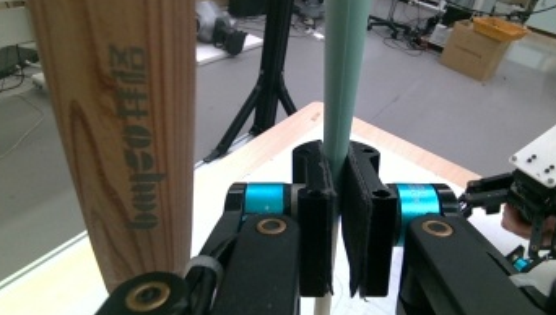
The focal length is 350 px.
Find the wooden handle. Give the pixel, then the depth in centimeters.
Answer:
[111,106], 5.8 centimeters

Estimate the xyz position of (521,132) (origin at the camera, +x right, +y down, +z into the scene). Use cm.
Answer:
(162.0, -16.8, 224.4)

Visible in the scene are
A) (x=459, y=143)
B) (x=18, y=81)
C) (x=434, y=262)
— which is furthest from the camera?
(x=459, y=143)

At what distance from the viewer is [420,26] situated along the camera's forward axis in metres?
3.472

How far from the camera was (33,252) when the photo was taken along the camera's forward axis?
110.5 cm

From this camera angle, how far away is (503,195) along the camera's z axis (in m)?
0.418

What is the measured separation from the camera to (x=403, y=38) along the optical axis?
341.4 cm

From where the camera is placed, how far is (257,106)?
1.635m

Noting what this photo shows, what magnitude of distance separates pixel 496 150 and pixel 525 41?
3.177 m

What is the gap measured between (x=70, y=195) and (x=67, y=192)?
2.4 centimetres

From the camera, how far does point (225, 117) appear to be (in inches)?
73.18

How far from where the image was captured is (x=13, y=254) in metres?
1.094

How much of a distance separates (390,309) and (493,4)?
142.65 inches

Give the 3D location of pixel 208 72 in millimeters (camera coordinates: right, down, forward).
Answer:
(-429, -534, 2217)

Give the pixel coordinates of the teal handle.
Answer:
(347, 57)

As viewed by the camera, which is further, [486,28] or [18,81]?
[486,28]

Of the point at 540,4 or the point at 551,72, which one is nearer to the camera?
the point at 551,72

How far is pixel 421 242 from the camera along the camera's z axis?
0.063 m

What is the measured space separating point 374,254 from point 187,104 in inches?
1.99
